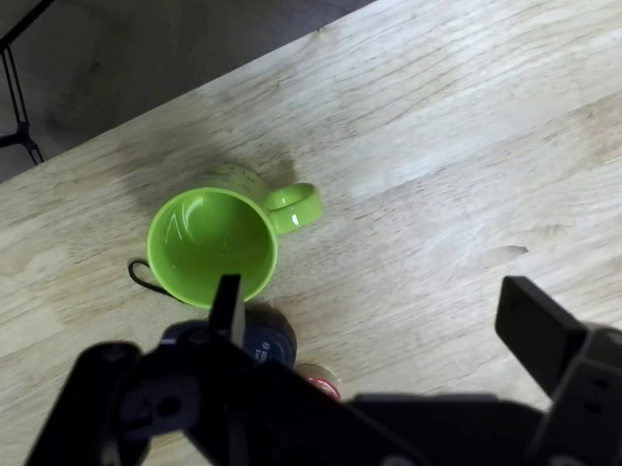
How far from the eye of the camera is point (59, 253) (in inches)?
15.77

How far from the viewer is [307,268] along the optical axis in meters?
0.419

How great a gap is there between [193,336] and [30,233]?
0.352 meters

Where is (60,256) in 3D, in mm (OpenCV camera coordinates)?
(-218, 21, 401)

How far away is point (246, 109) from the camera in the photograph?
14.70 inches

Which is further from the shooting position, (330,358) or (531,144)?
(330,358)

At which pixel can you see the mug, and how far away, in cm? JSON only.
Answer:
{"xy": [214, 245], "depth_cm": 39.6}

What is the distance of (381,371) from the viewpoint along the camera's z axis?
457 millimetres

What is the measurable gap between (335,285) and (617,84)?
27.3 cm

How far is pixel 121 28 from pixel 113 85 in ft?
0.384

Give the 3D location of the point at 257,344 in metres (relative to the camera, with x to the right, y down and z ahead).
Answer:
(-0.046, 0.095, 0.401)

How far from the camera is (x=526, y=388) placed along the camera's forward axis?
472 mm

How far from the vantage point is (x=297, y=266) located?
16.44 inches

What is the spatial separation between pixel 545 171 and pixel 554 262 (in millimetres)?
84

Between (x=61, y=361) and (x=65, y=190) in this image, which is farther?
(x=61, y=361)

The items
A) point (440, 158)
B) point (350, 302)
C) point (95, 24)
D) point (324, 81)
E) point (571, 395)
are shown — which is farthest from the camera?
point (95, 24)

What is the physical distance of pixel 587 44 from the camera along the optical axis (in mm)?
374

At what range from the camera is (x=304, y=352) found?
1.462 ft
